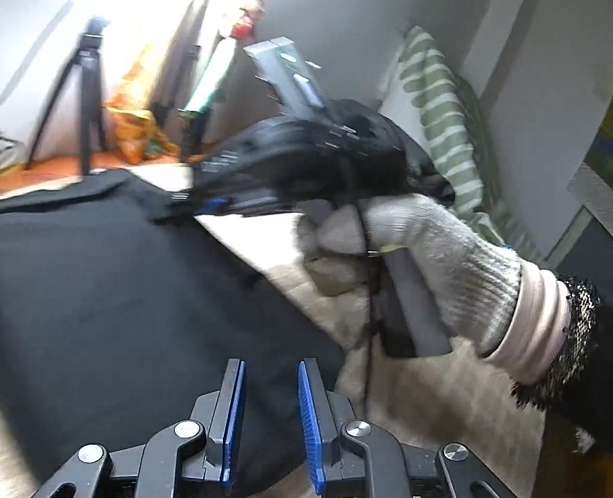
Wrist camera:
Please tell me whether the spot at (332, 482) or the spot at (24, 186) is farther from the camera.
the spot at (24, 186)
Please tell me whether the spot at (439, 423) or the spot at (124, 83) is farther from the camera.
the spot at (124, 83)
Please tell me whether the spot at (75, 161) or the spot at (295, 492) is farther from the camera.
the spot at (75, 161)
